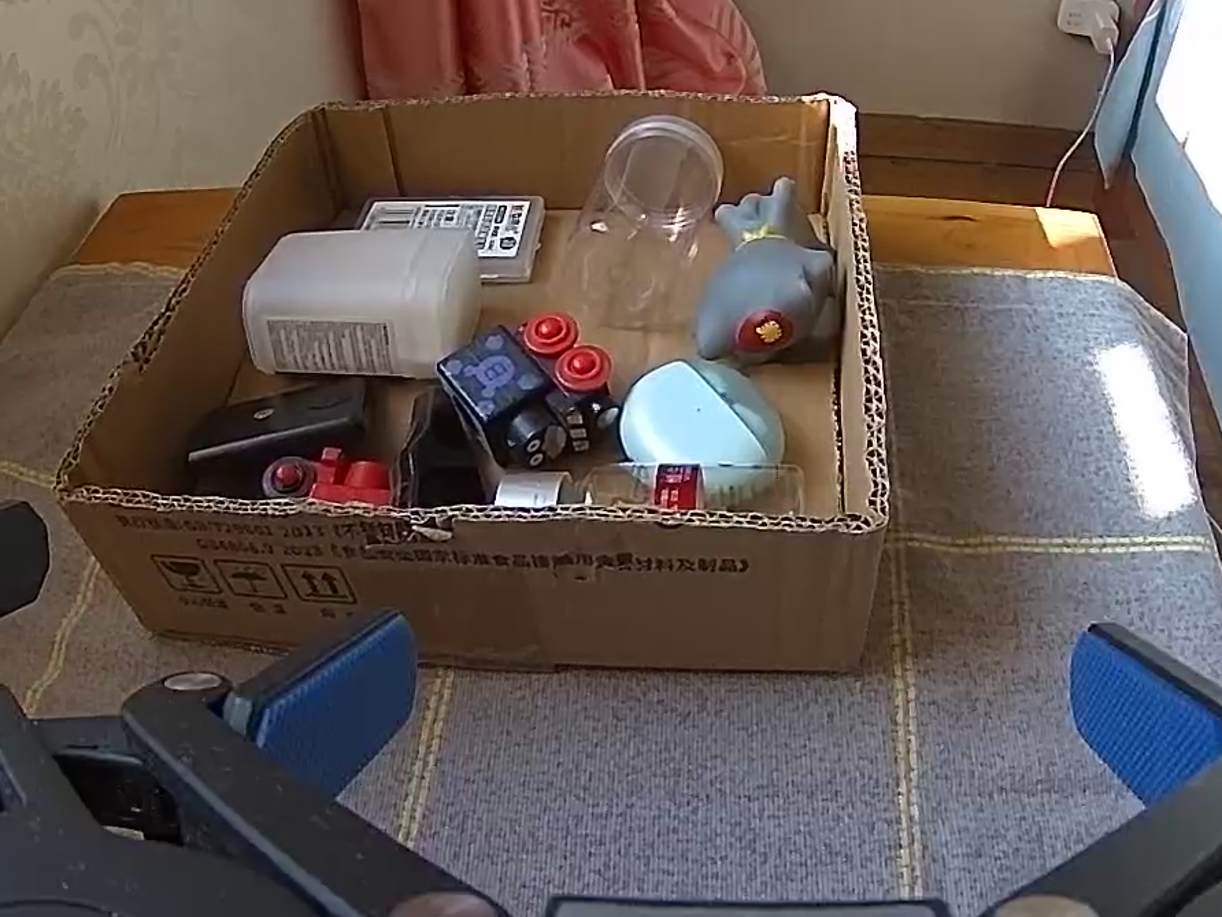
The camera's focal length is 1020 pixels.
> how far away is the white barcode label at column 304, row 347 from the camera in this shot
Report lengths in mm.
359mm.
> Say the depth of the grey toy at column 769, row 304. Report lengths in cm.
36.3cm.
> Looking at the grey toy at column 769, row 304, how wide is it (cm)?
4.8cm.
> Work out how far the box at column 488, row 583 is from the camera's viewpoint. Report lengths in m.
0.278m.
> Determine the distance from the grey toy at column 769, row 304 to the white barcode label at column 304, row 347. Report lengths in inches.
6.9in.
